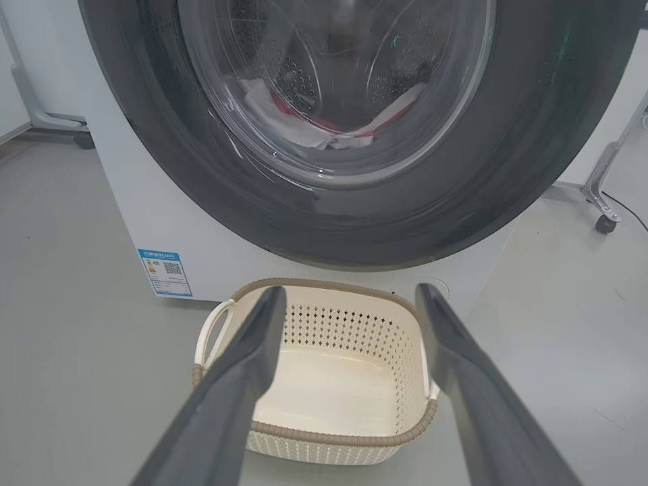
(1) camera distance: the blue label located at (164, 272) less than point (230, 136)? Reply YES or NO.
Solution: NO
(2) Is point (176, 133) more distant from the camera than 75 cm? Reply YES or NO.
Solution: NO
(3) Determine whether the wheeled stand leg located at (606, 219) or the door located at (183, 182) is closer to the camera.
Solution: door
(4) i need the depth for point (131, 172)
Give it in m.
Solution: 0.416
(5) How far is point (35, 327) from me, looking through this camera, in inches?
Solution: 21.0
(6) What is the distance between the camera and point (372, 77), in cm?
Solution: 38.1
